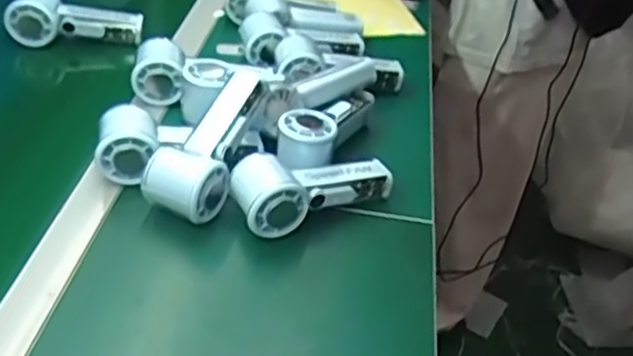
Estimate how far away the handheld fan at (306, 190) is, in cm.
64.1
